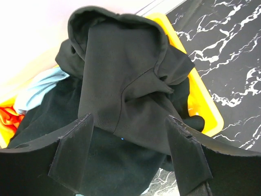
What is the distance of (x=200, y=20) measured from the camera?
35.6cm

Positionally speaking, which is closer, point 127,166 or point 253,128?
point 127,166

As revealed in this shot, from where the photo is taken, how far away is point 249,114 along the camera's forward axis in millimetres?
351

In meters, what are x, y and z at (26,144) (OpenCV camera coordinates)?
(-0.052, 0.023, 0.078)

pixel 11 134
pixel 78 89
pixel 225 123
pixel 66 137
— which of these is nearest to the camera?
pixel 66 137

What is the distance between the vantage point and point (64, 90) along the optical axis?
0.249m

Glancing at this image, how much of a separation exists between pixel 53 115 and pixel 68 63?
3.03 inches

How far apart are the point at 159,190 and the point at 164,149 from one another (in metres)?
0.194

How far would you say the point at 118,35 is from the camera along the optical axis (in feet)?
0.659

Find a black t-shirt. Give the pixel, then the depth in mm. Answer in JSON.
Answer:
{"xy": [122, 77], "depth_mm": 191}

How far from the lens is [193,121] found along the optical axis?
0.284m

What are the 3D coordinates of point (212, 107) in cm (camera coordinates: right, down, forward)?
(14.8, 1.5, 28.7)

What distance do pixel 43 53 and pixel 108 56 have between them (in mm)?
172

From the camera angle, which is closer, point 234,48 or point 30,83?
point 30,83

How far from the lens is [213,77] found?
0.353 meters

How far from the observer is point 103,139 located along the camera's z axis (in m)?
0.213

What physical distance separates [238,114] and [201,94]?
13.3 cm

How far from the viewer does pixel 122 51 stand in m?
0.199
